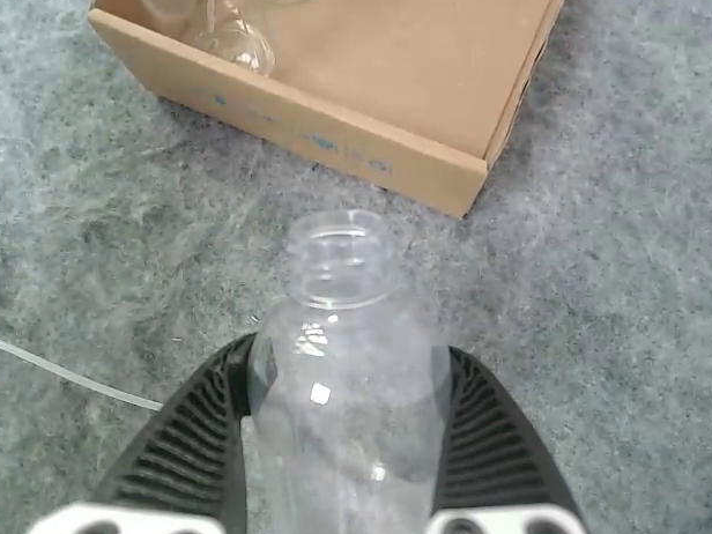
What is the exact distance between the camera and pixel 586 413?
218 millimetres

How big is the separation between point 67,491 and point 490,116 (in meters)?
0.243

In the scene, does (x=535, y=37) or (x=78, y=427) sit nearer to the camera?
(x=78, y=427)

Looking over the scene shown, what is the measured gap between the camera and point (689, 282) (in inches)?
8.91

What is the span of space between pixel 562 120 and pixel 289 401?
19.7 cm

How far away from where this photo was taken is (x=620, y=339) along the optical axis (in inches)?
8.78

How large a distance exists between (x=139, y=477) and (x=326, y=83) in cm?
20.6

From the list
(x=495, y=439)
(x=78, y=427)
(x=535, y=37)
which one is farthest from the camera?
(x=535, y=37)

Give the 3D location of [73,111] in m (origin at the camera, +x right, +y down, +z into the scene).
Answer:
(-0.134, -0.074, 0.251)

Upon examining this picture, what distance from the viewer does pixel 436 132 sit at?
0.794ft

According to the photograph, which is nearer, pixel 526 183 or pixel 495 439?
pixel 495 439

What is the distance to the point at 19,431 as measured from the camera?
0.712 feet

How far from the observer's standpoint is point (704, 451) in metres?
0.213

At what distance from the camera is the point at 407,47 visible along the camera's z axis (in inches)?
9.98

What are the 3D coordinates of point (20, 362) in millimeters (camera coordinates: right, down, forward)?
(-142, 40, 223)

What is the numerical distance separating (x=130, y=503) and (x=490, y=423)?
0.064m

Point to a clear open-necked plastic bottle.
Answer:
[338, 283]

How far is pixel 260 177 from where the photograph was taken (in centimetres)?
23.9
